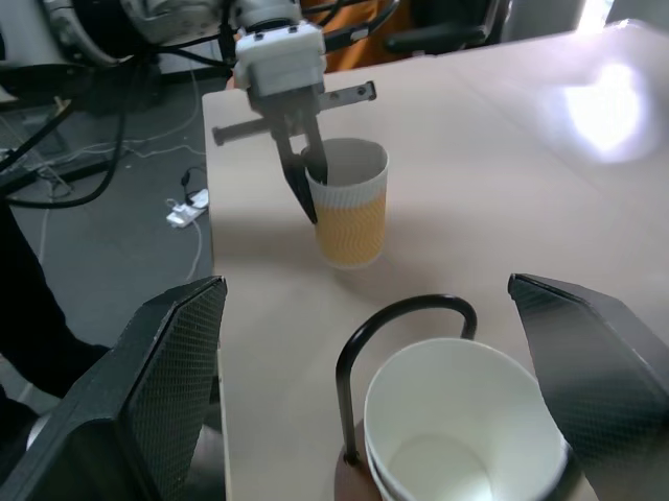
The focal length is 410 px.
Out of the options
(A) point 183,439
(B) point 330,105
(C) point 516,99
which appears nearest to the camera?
(A) point 183,439

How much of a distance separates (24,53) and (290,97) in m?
0.18

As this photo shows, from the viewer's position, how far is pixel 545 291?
0.09 m

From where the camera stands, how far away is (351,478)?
235mm

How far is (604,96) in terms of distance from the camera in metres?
0.54

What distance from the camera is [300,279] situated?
1.165 ft

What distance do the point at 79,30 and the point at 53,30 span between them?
19 millimetres

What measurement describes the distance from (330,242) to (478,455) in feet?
0.58

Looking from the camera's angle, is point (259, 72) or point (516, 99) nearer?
point (259, 72)

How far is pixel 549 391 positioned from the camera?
85 millimetres

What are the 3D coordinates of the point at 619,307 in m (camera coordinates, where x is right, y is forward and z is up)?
(0.053, 0.074, -0.010)

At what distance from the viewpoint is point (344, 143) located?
1.042ft

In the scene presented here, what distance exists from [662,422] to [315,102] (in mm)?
257

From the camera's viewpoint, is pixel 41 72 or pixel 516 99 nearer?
pixel 41 72

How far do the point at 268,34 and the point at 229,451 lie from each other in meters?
0.26

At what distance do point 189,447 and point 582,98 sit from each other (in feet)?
2.10

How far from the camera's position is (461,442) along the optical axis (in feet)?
0.78

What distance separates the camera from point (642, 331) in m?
0.07

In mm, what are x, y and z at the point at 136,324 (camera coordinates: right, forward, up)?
(-34, 72, -13)

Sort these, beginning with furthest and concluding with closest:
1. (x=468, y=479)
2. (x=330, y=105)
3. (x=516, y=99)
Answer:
(x=516, y=99), (x=330, y=105), (x=468, y=479)

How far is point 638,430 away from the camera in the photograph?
62mm

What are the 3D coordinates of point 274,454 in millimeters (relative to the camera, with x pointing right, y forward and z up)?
(-34, 253, -126)

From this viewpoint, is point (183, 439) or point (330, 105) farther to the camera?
point (330, 105)
